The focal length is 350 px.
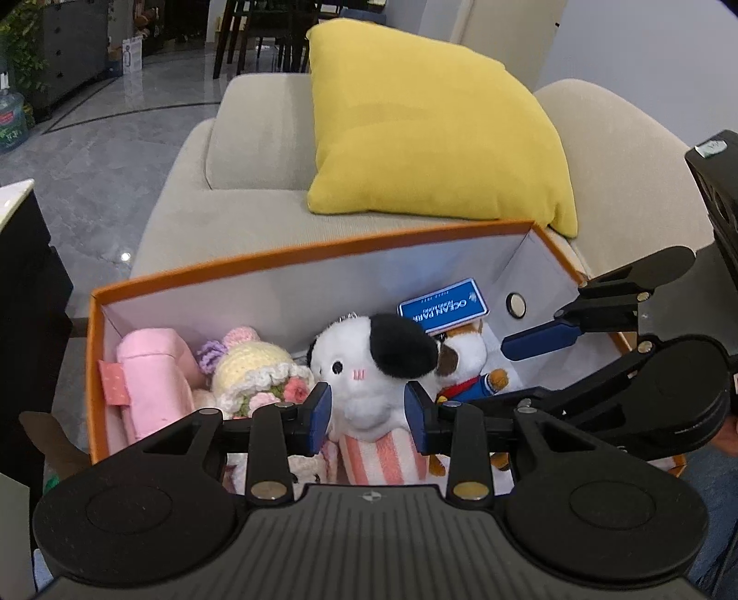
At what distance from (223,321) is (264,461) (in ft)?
0.476

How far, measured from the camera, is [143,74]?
198.6 centimetres

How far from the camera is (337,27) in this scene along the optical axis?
407mm

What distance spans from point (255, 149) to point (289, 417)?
452mm

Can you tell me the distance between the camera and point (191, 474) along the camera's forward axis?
0.198 ft

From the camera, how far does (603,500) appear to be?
1.97 inches

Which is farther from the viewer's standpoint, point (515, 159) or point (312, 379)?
point (515, 159)

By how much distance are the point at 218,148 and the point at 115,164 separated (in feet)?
3.784

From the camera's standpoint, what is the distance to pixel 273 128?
445 mm

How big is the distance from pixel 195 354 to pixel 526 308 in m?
0.247

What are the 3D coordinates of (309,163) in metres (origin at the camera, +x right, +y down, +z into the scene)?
(-0.099, -0.209, 0.452)

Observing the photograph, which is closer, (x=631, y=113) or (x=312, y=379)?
(x=312, y=379)

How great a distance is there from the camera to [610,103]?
471 millimetres

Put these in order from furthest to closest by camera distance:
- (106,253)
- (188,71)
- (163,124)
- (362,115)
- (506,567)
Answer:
(188,71) > (163,124) > (106,253) > (362,115) > (506,567)

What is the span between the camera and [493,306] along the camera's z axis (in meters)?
0.301

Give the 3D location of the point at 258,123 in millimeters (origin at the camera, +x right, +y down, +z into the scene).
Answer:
(-182, -282, 443)

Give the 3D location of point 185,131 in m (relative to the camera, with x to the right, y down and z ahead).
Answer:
(-0.936, -0.868, 1.313)

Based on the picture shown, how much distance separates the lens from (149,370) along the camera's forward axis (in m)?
0.143

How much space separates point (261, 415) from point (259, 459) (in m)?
0.024

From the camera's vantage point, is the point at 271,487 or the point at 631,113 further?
the point at 631,113

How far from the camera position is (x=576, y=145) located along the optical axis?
51.7cm

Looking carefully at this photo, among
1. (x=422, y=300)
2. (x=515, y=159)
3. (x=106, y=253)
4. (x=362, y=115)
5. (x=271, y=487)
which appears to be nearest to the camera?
(x=271, y=487)

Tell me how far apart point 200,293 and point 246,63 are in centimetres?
314.3
